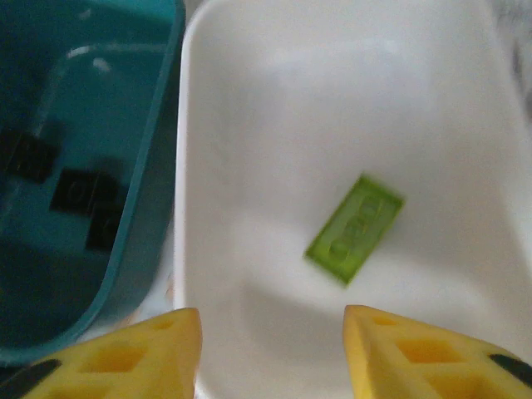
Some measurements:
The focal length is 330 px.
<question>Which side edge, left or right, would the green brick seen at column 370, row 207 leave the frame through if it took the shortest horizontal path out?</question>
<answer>right</answer>
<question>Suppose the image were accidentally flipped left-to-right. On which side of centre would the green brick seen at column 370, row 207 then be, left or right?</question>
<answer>left</answer>
